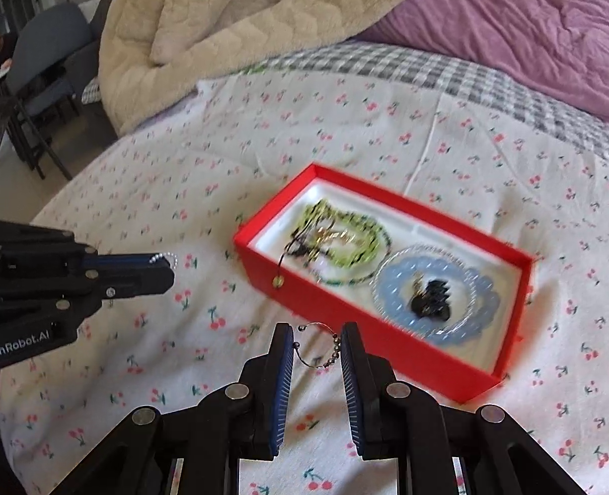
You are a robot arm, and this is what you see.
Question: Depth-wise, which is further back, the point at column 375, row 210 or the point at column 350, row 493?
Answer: The point at column 375, row 210

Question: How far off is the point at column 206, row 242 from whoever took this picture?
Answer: 25.3cm

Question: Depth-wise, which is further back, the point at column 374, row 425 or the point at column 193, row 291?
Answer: The point at column 193, row 291

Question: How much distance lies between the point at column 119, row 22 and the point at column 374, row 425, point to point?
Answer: 98.0cm

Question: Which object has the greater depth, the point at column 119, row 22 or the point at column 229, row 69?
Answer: The point at column 119, row 22

